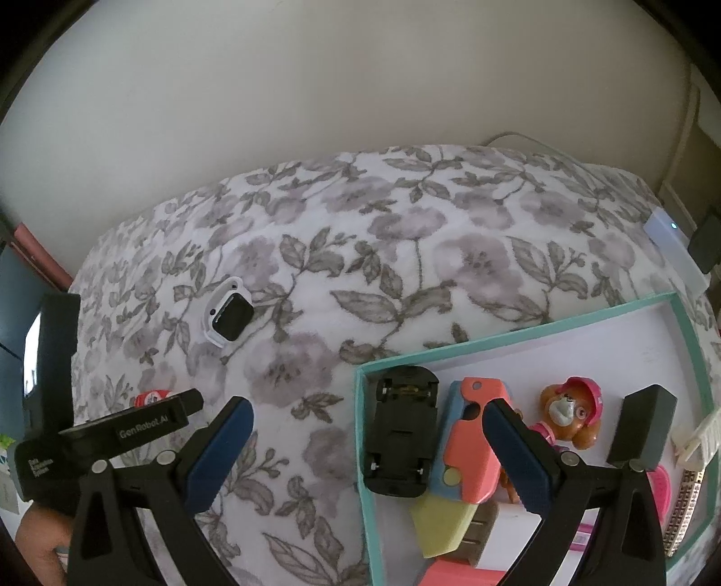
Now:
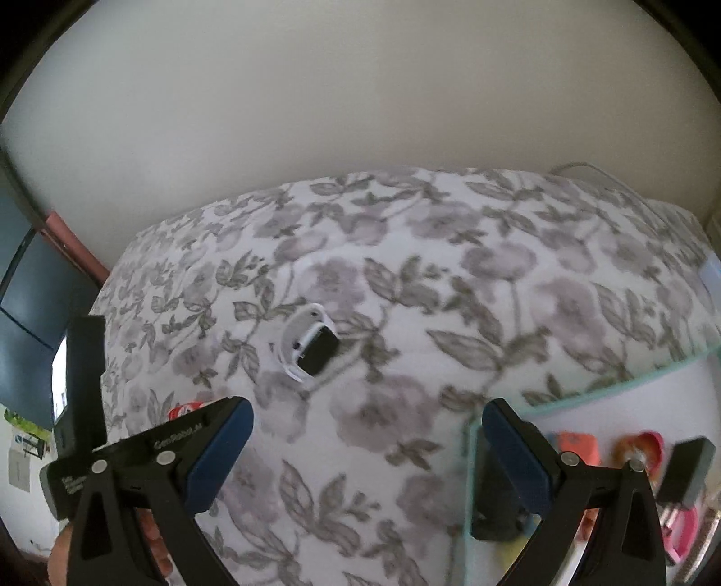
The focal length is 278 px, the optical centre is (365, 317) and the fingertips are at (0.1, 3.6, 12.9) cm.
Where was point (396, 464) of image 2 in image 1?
[301, 418]
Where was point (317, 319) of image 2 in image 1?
[233, 289]
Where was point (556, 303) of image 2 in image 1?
[463, 256]
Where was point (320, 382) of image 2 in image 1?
[237, 347]
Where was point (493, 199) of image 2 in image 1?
[409, 171]
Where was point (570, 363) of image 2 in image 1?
[478, 312]
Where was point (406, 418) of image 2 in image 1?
[308, 372]
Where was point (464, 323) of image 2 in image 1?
[366, 282]
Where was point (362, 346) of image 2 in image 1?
[273, 311]
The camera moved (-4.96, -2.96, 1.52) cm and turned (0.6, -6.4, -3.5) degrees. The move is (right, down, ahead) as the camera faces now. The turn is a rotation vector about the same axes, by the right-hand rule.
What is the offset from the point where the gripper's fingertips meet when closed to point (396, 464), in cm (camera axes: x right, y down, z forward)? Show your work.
Same point in image 1: (301, 418)
Lens distortion: too large to triangulate
Depth ≈ 16.8 cm
Right of the camera ≈ 2.1 cm
Down from the camera ≈ 9.9 cm
Offset = (right, down, depth) - fingertips = (2.1, 9.9, 16.8) - (0.1, 3.6, 12.9) = (2.0, 6.3, 3.9) cm
Is that point where the fingertips would close? no
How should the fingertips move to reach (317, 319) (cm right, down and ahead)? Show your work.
Same point in image 1: (233, 289)
Lens distortion: too large to triangulate
Depth ≈ 22.8 cm
Right of the camera = (x - centre x) · depth / focal length = (317 - 365) · 22.8 / 278 = -3.9 cm
Down from the camera = (y - centre y) · depth / focal length = (319 - 317) · 22.8 / 278 = 0.2 cm
Offset = (right, down, depth) - fingertips = (-3.9, 0.2, 22.8) - (0.1, 3.6, 12.9) = (-4.0, -3.4, 9.9) cm
Is that point where the fingertips would close? no
